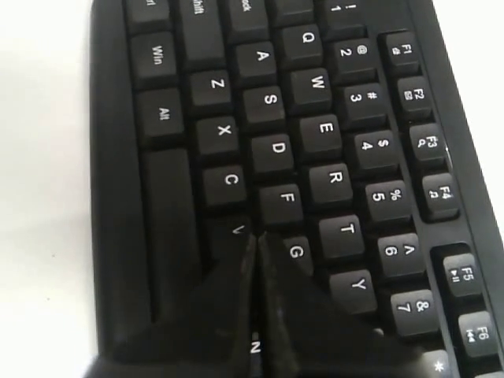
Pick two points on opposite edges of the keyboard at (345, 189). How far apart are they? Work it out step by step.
Real span: about 14.7 cm
Endpoints: (92, 189), (485, 189)
Span in the image = 485 - 92 = 393 px
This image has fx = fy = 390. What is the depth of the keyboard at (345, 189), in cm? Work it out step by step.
Distance = focal length * real span / span in the image = 390 * 14.7 / 393 = 14.6 cm
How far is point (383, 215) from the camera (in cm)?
13.9
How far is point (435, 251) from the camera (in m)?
0.139
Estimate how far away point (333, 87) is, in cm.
15.3
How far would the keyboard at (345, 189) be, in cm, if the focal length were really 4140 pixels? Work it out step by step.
Distance = focal length * real span / span in the image = 4140 * 14.7 / 393 = 154.9 cm
